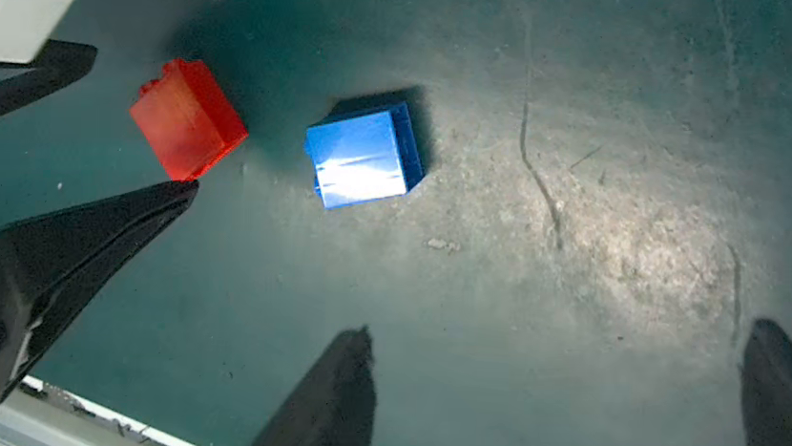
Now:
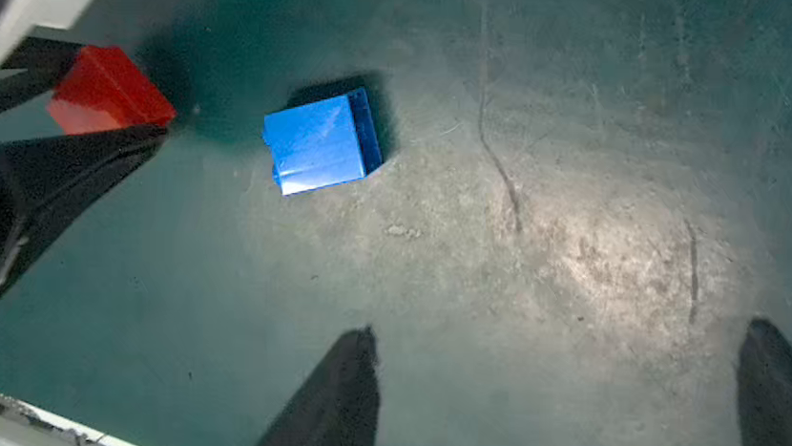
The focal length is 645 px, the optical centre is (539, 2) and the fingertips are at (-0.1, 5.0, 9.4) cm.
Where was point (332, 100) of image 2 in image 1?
[374, 115]
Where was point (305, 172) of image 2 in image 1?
[346, 184]
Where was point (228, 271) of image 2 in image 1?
[268, 276]
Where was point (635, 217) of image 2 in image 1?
[679, 240]
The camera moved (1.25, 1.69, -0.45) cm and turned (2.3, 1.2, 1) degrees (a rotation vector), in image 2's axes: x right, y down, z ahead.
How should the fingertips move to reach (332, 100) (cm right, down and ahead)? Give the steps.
Match in image 1: (374, 115)
Lens distortion: small
With the camera's turn undone = (374, 115) rotated by (-2.3, -1.2, -1) degrees = (360, 146)
Disparity in y = 146 - 100 = 46 px
Pixels from centre = 146 - 2 = 144 px
Depth = (focal length * move down - pixels from centre * move ahead) / disparity = (645 * 1.69 - 144 * (-0.45)) / 46 = (1090.05 - (-64.8)) / 46 = 1154.85 / 46 = 25.1 cm
Right of the camera ≈ -8.1 cm
Down from the camera ≈ 3.6 cm
Offset = (right, down, depth) - fingertips = (-8.1, 3.6, 25.1) - (-0.1, 5.0, 9.4) = (-8.0, -1.4, 15.7) cm
Would closing now pinch that exact spot? no
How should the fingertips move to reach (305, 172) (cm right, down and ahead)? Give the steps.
Match in image 1: (346, 184)
Lens distortion: small
With the camera's turn undone = (346, 184) rotated by (-2.3, -1.2, -1) degrees = (332, 217)
Disparity in y = 217 - 172 = 45 px
Pixels from centre = 217 - 2 = 215 px
Depth = (focal length * move down - pixels from centre * move ahead) / disparity = (645 * 1.69 - 215 * (-0.45)) / 45 = (1090.05 - (-96.75)) / 45 = 1186.8 / 45 = 26.4 cm
Right of the camera ≈ -9.6 cm
Down from the camera ≈ 6.5 cm
Offset = (right, down, depth) - fingertips = (-9.6, 6.5, 26.4) - (-0.1, 5.0, 9.4) = (-9.5, 1.5, 17.0) cm
Would closing now pinch that exact spot? no
